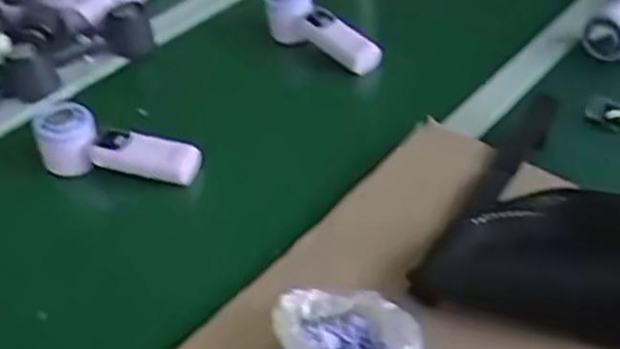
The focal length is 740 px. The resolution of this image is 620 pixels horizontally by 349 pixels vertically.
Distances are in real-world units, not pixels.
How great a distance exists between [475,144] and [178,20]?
566mm

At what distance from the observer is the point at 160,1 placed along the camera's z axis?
3.543 ft

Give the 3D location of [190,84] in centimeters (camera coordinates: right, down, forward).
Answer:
(-16.4, -12.4, 101.8)

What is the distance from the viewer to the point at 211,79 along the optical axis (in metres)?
0.999

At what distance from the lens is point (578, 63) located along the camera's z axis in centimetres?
82.8

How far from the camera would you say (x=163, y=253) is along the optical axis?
0.813 meters

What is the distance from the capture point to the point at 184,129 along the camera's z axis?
41.98 inches

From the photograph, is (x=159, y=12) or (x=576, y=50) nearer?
(x=576, y=50)

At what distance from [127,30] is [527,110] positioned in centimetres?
49.3

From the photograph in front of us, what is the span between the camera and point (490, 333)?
1.843ft

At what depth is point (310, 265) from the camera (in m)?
0.630

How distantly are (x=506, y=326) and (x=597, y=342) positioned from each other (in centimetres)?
6.5

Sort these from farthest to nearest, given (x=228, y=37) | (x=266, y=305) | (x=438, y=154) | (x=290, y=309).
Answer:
(x=228, y=37) > (x=438, y=154) > (x=266, y=305) > (x=290, y=309)

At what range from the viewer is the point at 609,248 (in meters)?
0.538

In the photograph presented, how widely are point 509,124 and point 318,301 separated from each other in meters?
0.333

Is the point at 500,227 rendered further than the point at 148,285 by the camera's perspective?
No

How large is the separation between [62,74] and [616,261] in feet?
2.197

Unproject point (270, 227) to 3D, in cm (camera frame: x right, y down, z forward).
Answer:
(-6.1, 8.0, 113.3)

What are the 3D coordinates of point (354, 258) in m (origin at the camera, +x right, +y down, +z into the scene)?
(0.038, 0.071, 0.627)

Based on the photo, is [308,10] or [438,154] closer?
[438,154]

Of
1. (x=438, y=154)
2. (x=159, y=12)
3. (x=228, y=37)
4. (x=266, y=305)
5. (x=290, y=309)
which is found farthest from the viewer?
(x=159, y=12)

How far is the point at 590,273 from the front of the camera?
533 mm
